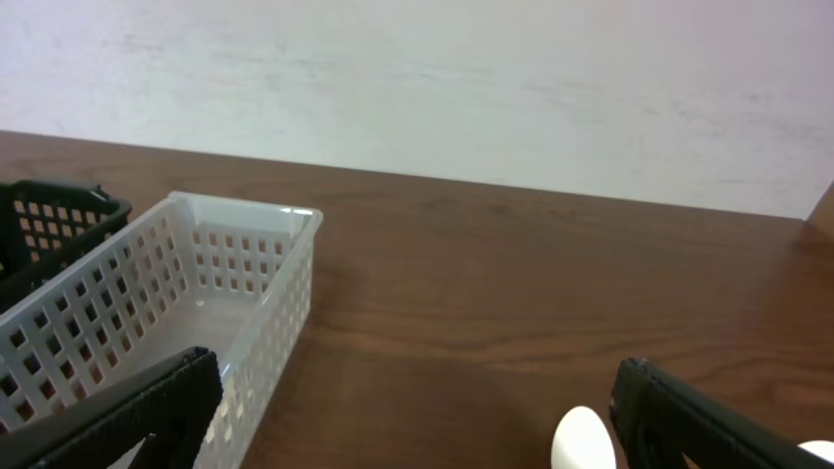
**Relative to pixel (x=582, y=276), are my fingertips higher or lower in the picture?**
lower

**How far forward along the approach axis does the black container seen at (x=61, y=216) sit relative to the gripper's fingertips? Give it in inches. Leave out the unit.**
9

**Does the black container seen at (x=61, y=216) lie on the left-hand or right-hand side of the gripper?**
left

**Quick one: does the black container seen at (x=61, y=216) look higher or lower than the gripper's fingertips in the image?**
higher

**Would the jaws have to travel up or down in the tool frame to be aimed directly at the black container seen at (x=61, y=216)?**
down

